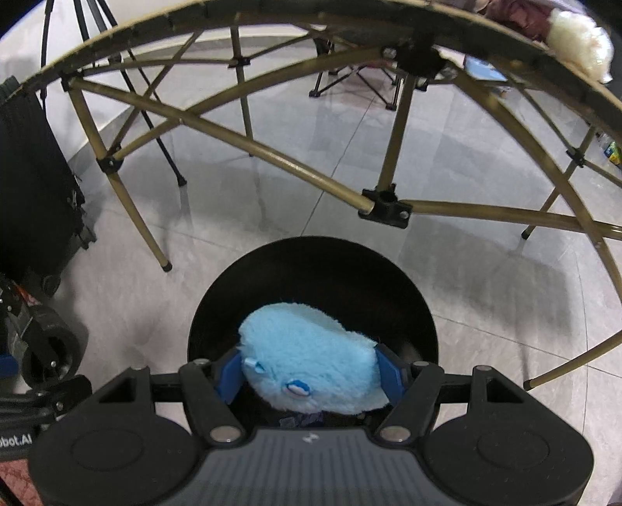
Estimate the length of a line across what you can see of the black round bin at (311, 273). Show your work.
Physical span ≈ 20.3 cm
Edge pixels: (203, 298), (424, 300)
Apparent span = √((424 − 203)² + (300 − 298)²) = 221 px
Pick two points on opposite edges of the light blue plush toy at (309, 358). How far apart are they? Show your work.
Physical span ≈ 6.0 cm
Edge pixels: (242, 356), (377, 360)
Apparent span = √((377 − 242)² + (360 − 356)²) = 135 px
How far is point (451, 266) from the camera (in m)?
0.600
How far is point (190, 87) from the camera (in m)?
1.133
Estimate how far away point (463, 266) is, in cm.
60.0
